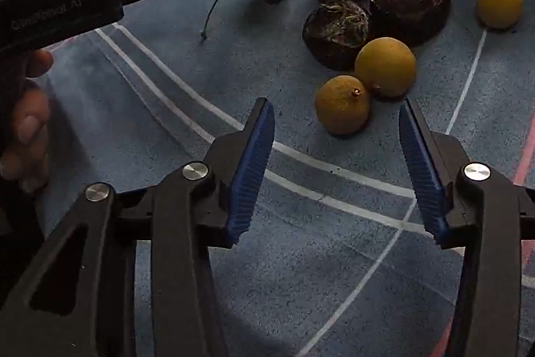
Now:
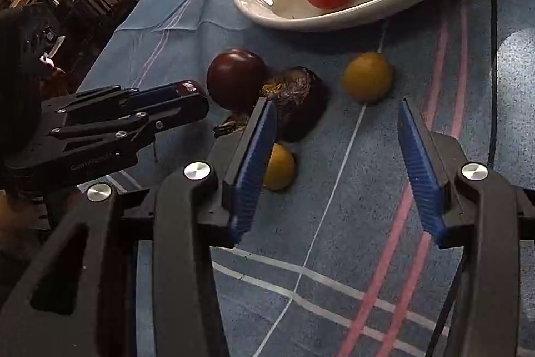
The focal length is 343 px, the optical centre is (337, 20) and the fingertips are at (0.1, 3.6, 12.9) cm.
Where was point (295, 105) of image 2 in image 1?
[432, 4]
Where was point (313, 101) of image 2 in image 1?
[444, 8]
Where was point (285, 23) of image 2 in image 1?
out of view
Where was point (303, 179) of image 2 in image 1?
[421, 88]
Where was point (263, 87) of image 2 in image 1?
out of view
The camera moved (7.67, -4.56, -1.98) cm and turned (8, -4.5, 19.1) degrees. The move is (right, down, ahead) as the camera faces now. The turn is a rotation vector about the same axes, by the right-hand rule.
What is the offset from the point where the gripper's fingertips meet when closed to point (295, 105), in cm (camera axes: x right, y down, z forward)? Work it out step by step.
Match in image 1: (432, 4)
Lens distortion: small
Corrected for the turn = (432, 4) rotated by (-8, 4.5, -19.1) degrees = (458, 16)
Shift in x = 458 − 295 = 163 px
Pixels from centre = 458 − 337 = 121 px
Depth = (focal length × move right − pixels from centre × move ahead) / shift = (343 × 7.67 − 121 × (-1.98)) / 163 = (2630.81 − (-239.58)) / 163 = 2870.39 / 163 = 17.6 cm
Right of the camera = (x − centre x) × depth / focal length = (295 − 337) × 17.6 / 343 = -2.2 cm
Down from the camera = (y − centre y) × depth / focal length = (105 − 20) × 17.6 / 343 = 4.4 cm
From the fingertips = (right, down, depth) − fingertips = (-2.2, 4.4, 17.6) − (0.1, 3.6, 12.9) = (-2.3, 0.8, 4.7) cm
Between the fingers? no
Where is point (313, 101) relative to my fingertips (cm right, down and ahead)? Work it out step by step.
Match in image 1: (444, 8)
Lens distortion: small
Corrected for the turn = (444, 8) rotated by (-8, 4.5, -19.1) degrees = (471, 16)
Shift in x = 471 − 313 = 158 px
Pixels from centre = 471 − 337 = 134 px
Depth = (focal length × move right − pixels from centre × move ahead) / shift = (343 × 7.67 − 134 × (-1.98)) / 158 = (2630.81 − (-265.32)) / 158 = 2896.13 / 158 = 18.3 cm
Right of the camera = (x − centre x) × depth / focal length = (313 − 337) × 18.3 / 343 = -1.3 cm
Down from the camera = (y − centre y) × depth / focal length = (101 − 20) × 18.3 / 343 = 4.3 cm
From the fingertips = (right, down, depth) − fingertips = (-1.3, 4.3, 18.3) − (0.1, 3.6, 12.9) = (-1.4, 0.7, 5.4) cm
Between the fingers? no
